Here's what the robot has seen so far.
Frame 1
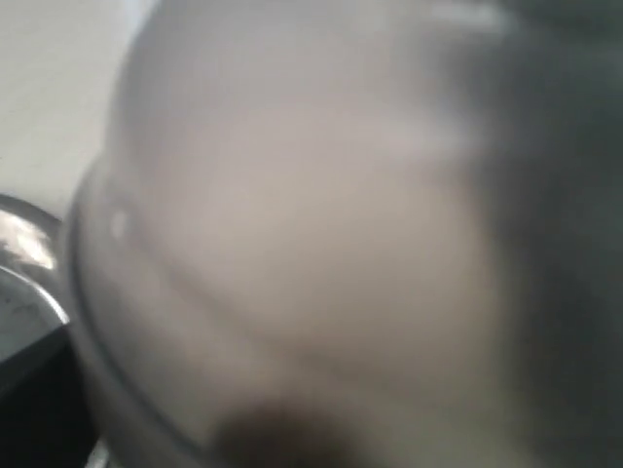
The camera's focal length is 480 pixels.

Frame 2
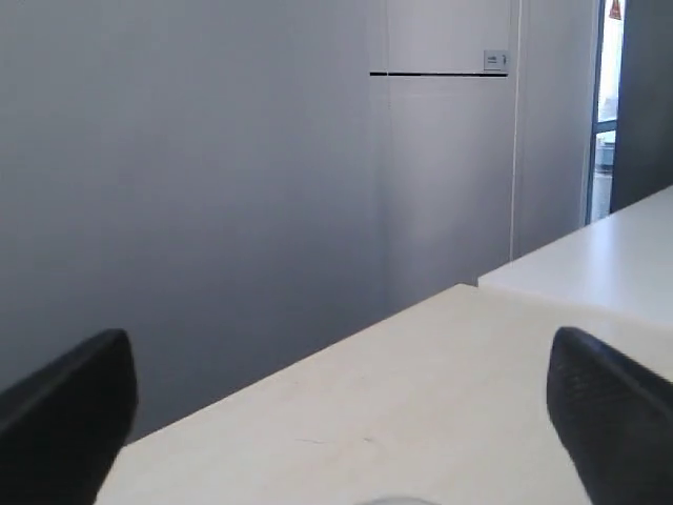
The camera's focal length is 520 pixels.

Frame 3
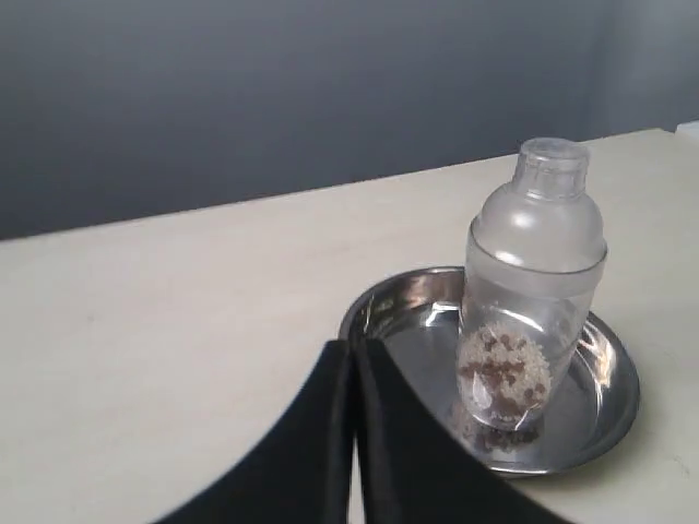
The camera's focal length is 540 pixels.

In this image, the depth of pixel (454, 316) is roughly 0.510 m.
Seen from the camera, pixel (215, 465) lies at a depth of 0.379 m.
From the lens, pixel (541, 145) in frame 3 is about 0.332 m away.
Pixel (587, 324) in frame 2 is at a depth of 0.771 m.
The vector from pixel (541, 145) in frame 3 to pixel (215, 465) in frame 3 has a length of 0.306 m.
